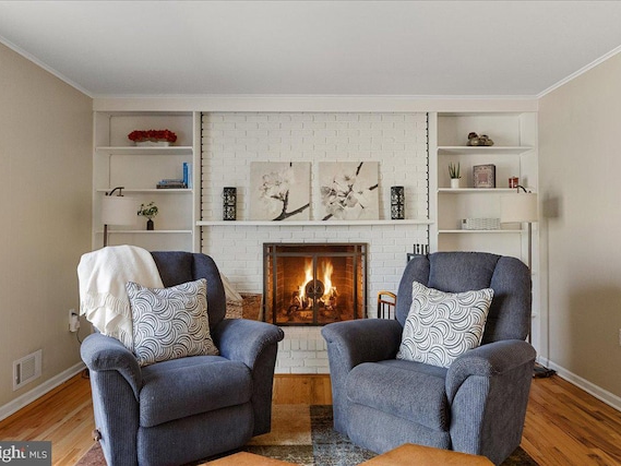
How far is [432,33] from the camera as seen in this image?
9.53 feet

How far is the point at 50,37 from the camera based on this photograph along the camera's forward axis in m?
3.05

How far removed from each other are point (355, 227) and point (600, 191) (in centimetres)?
199

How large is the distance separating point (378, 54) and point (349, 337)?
6.35 feet

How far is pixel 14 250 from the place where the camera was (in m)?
3.18

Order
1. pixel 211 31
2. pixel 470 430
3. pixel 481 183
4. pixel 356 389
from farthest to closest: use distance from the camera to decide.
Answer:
pixel 481 183 → pixel 211 31 → pixel 356 389 → pixel 470 430

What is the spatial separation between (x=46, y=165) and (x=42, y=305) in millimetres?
1014

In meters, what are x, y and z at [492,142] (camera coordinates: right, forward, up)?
(1.73, 4.48, 0.86)

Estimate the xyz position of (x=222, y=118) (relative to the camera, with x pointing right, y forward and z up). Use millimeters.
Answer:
(-815, 4442, 1059)

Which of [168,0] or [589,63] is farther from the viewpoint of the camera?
[589,63]

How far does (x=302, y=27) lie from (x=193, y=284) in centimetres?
165

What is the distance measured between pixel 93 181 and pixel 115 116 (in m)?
0.71

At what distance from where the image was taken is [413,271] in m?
2.96

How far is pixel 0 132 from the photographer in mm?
3058

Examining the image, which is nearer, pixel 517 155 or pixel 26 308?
pixel 26 308

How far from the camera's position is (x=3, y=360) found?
308 cm

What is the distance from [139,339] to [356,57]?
7.56ft

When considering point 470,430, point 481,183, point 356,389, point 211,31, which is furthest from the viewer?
point 481,183

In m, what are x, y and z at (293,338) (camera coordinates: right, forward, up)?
(-0.15, 4.10, -0.91)

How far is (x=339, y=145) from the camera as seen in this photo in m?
4.46

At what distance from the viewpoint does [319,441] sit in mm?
2611

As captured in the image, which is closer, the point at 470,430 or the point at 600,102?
the point at 470,430

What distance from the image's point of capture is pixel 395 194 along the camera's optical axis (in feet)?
14.3
